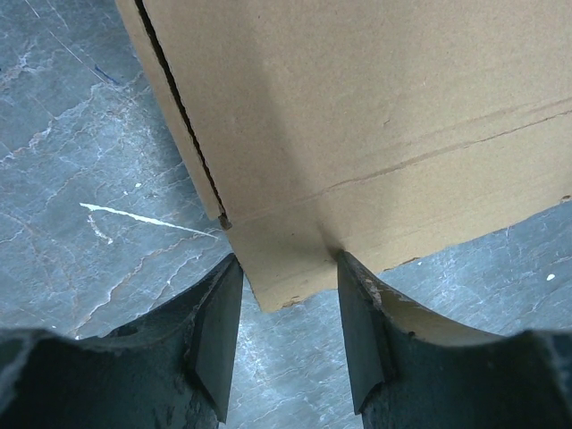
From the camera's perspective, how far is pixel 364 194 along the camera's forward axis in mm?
129

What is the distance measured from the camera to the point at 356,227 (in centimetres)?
13.8

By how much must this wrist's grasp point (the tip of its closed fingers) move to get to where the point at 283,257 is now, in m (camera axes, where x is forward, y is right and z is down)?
(-0.012, -0.001, -0.002)

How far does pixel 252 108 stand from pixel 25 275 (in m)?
0.16

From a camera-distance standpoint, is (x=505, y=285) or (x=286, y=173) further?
(x=505, y=285)

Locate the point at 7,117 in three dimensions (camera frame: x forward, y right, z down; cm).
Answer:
(14.1, -11.6, -4.0)

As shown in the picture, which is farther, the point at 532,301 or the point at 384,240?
the point at 532,301

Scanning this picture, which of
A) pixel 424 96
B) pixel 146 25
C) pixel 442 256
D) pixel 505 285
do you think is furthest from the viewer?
pixel 505 285

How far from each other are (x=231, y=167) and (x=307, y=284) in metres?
0.07

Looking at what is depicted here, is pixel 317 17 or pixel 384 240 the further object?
pixel 384 240

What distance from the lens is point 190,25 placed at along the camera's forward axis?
0.09 m

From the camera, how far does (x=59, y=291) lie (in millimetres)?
183

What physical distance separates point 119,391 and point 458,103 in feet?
0.40

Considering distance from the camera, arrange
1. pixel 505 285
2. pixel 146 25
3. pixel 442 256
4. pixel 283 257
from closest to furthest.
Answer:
1. pixel 146 25
2. pixel 283 257
3. pixel 442 256
4. pixel 505 285

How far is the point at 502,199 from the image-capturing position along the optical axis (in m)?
0.15

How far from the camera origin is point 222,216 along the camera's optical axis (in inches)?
4.85

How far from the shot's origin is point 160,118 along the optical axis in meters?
0.16

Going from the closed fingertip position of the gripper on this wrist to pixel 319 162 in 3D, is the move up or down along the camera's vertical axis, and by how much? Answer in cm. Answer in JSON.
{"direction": "up", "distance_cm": 3.6}

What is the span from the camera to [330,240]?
0.455 feet

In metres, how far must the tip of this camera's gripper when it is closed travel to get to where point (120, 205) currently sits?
0.09

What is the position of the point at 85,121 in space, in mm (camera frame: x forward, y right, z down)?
(149, -89, -40)

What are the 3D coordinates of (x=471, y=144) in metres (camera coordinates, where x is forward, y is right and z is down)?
(0.127, 0.066, -0.025)

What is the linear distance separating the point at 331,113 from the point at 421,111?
3.1cm

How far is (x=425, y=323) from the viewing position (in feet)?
0.24

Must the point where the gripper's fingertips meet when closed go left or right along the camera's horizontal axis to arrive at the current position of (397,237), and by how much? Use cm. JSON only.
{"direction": "right", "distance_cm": 4.7}

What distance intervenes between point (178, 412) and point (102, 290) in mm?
145

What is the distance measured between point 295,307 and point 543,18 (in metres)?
0.19
